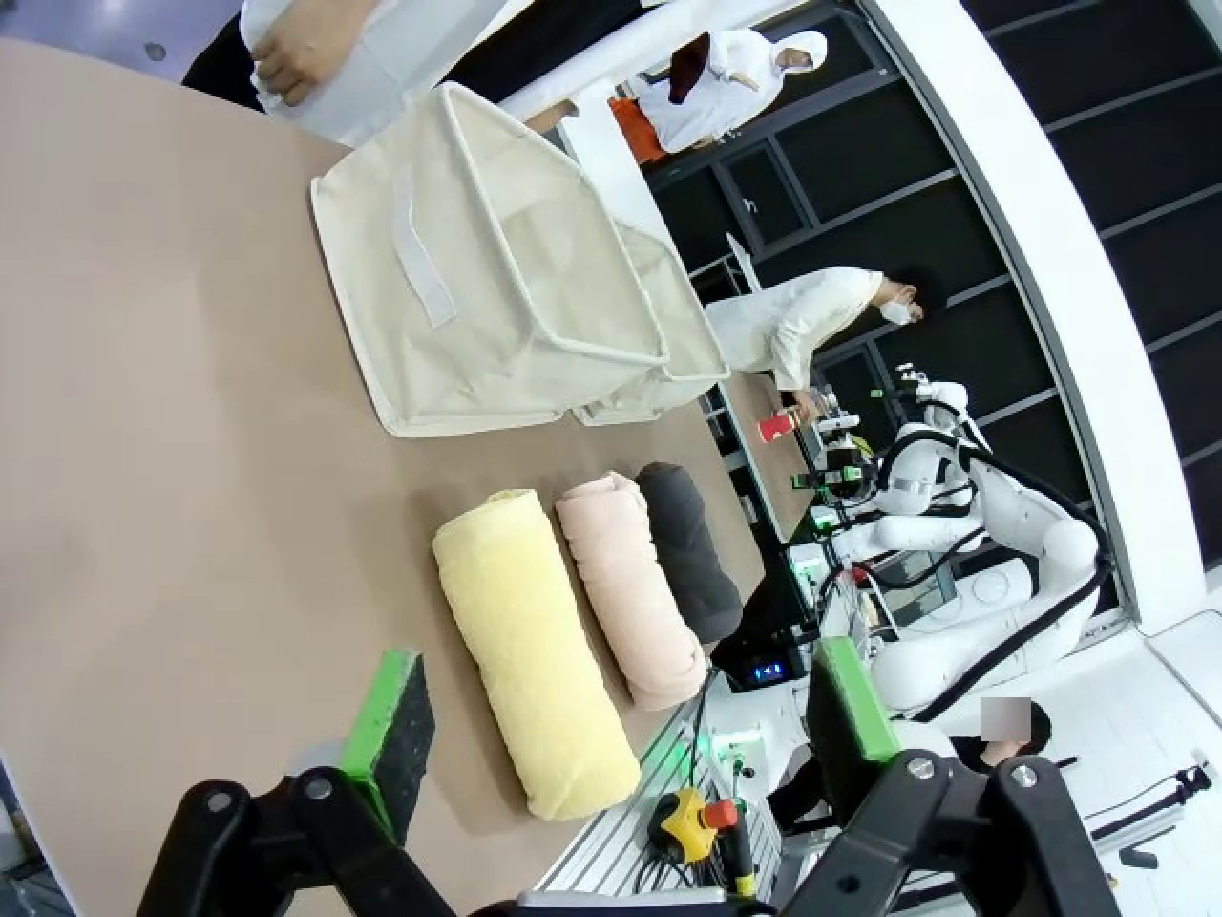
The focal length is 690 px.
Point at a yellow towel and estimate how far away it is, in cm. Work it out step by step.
Pixel: (539, 660)
Edges: (480, 677), (587, 638)
Size in pixels = sqrt((587 - 480)**2 + (677 - 638)**2) = 114 px
True size ~ 7.5 cm
Distance from the camera = focal length * true size / size in pixels = 690 * 7.5 / 114 = 45.4 cm
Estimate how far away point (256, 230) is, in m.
0.399
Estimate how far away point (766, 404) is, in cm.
288.8
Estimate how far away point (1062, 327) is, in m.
3.805
